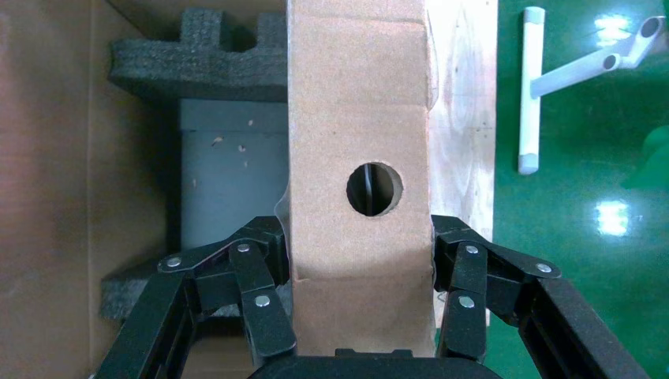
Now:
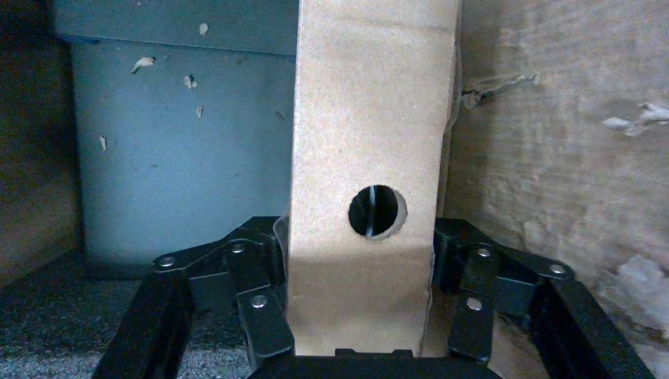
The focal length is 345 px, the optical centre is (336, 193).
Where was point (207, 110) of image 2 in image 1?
[250, 163]
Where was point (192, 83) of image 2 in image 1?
[243, 149]
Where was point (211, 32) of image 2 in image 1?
[254, 124]
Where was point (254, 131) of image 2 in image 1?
[275, 174]
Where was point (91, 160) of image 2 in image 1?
[187, 192]
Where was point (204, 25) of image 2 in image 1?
[251, 121]
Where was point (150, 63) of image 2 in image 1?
[221, 140]
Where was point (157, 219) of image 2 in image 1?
[221, 225]
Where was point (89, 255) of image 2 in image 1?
[182, 247]
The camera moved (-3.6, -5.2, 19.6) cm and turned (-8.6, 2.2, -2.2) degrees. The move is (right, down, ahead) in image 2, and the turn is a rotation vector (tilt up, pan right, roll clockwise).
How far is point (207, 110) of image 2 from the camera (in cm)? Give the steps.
Same point in image 1: (250, 163)
Lens distortion: small
Without the rotation = (250, 163) rotated by (8.6, -2.2, 2.2) degrees = (236, 105)
Disparity in x = 236 − 207 = 29 px
Pixels from centre = 236 − 336 = -100 px
Depth = (focal length × move right − pixels from centre × move ahead) / disparity = (345 × (-3.6) − (-100) × 19.6) / 29 = (-1242 − (-1960)) / 29 = 718 / 29 = 24.8 cm
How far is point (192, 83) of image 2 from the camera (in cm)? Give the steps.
Same point in image 1: (243, 149)
Lens distortion: small
Without the rotation = (243, 149) rotated by (8.6, -2.2, 2.2) degrees = (228, 90)
Disparity in x = 228 − 192 = 36 px
Pixels from centre = 228 − 336 = -108 px
Depth = (focal length × move right − pixels from centre × move ahead) / disparity = (345 × (-3.6) − (-108) × 19.6) / 36 = (-1242 − (-2116.8)) / 36 = 874.8 / 36 = 24.3 cm
